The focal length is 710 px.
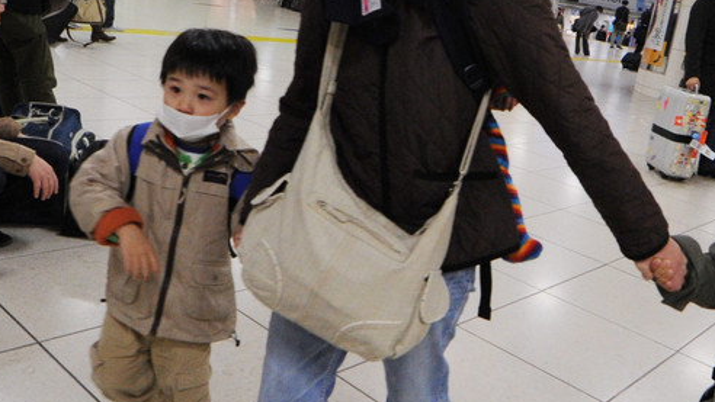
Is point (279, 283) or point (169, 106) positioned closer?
point (279, 283)

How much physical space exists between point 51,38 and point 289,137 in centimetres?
470

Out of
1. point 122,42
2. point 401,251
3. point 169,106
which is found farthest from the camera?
point 122,42

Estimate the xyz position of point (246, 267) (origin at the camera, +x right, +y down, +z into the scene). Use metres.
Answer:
(-0.17, 0.11, 1.30)

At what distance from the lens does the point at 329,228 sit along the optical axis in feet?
4.12

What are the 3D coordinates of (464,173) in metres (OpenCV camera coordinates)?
(0.20, -0.05, 1.30)

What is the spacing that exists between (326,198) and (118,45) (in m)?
8.16

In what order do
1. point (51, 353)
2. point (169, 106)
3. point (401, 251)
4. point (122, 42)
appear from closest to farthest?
point (401, 251) → point (169, 106) → point (51, 353) → point (122, 42)

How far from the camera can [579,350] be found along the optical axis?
2.91m

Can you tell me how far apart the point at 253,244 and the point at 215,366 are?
1.43m

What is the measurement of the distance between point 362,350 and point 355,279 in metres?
0.12

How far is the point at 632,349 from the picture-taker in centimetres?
295

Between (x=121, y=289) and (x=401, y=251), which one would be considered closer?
(x=401, y=251)

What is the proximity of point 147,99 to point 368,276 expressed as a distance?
521cm

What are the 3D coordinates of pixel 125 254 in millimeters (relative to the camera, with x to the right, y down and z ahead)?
(-502, 109, 1790)

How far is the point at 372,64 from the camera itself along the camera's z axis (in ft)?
4.19

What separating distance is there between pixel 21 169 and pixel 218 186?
4.90ft

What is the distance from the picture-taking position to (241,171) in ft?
6.23

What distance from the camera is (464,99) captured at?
4.14 feet

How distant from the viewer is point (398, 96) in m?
1.25

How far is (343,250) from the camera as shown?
1.25 meters

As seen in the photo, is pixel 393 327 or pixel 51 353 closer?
pixel 393 327

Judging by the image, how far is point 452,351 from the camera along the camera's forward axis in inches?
110
